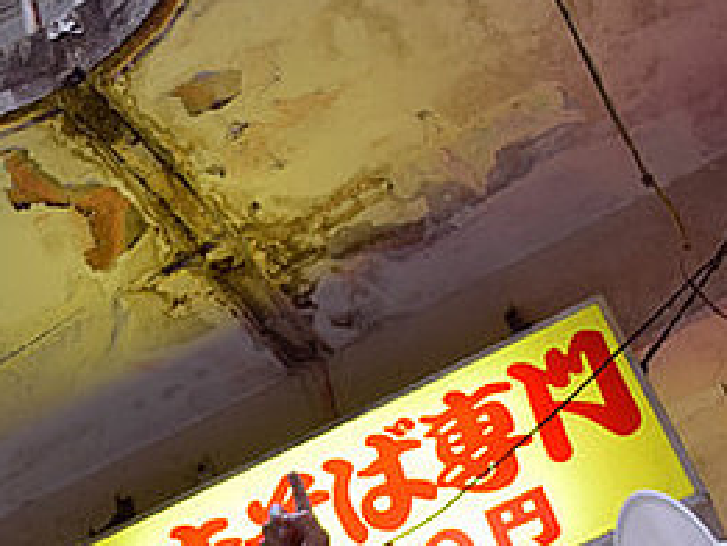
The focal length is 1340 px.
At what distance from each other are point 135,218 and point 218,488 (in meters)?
0.98

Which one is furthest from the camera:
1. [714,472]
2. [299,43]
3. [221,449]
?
[714,472]

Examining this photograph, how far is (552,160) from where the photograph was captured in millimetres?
4837

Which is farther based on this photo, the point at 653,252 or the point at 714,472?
the point at 714,472

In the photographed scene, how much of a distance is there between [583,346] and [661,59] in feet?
3.41

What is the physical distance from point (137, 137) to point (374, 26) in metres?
0.85

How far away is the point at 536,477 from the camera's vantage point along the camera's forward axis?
3.99 metres

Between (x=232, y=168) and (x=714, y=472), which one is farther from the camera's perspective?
(x=714, y=472)

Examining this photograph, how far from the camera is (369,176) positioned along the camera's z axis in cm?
473

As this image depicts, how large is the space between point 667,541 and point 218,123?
7.87 ft

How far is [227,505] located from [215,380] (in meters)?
0.89

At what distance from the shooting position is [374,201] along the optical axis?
4805 millimetres

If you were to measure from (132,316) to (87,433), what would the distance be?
0.61 meters

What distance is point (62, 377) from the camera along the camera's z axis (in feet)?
16.4

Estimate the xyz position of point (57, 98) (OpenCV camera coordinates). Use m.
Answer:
(-0.99, -0.56, 4.27)

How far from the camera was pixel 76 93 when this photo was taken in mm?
4278

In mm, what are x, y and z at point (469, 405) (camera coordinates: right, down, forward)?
(326, 417, 4299)

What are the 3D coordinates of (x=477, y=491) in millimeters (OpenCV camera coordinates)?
(330, 645, 4027)

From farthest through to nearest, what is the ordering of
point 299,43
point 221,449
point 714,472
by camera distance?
1. point 714,472
2. point 221,449
3. point 299,43

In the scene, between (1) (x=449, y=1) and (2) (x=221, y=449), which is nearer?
(1) (x=449, y=1)

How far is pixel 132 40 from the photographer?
421 cm

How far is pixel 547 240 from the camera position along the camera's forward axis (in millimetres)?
5086

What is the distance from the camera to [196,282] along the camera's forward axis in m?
4.86
